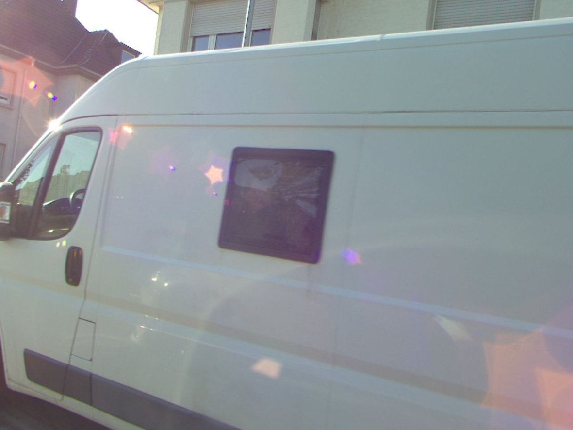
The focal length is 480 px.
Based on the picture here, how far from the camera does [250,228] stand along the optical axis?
89.4 inches

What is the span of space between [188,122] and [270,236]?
767mm

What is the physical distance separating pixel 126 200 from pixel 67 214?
0.47 meters

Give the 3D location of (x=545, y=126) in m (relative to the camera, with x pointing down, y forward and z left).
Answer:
(-0.30, 1.78, -0.93)

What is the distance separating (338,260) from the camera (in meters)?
2.07

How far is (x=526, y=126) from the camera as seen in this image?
181 cm

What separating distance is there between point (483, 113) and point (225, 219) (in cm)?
119

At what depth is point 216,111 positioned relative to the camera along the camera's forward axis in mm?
2426

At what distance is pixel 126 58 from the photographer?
9.18 feet

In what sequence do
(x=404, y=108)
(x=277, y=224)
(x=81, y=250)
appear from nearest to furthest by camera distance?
(x=404, y=108) → (x=277, y=224) → (x=81, y=250)

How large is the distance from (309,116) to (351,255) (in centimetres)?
64

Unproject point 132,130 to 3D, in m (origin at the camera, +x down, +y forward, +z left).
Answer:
(-0.46, 2.68, 0.87)

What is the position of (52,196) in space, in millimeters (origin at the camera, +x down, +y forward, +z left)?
(-107, 2860, 1432)

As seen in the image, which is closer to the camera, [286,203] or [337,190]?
[337,190]

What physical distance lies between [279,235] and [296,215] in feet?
0.38

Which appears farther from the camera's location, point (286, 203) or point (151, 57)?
point (151, 57)

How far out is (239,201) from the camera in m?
2.30

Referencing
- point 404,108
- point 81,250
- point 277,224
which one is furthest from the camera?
point 81,250

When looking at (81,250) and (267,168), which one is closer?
(267,168)

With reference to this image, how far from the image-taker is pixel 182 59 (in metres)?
2.64

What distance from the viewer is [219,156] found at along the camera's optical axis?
239cm

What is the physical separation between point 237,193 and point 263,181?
134mm

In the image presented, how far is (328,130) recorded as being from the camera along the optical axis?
2.16 metres
